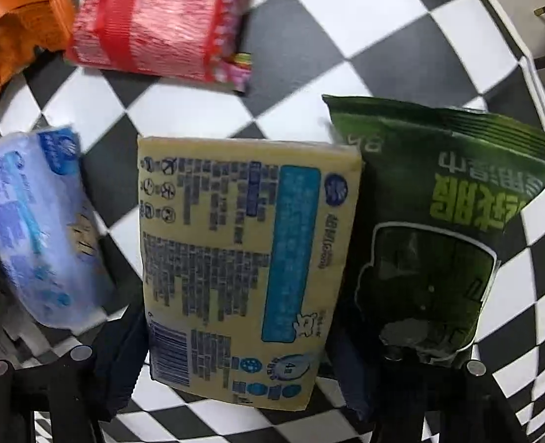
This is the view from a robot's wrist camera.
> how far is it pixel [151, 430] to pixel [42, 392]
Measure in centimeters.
18.5cm
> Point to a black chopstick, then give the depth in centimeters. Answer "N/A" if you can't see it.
N/A
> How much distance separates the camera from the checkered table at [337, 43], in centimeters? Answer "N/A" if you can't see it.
10.2cm
